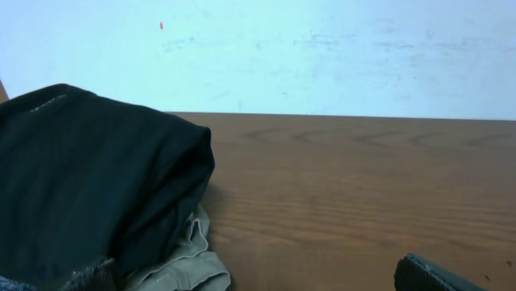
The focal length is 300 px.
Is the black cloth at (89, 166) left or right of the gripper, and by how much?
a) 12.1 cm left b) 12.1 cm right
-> a) 12.1 cm left
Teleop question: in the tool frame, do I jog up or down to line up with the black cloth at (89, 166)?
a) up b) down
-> b) down
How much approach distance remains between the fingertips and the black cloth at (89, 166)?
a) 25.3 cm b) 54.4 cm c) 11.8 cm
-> c) 11.8 cm
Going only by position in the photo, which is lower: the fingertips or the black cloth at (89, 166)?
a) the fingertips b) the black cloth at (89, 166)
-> a) the fingertips
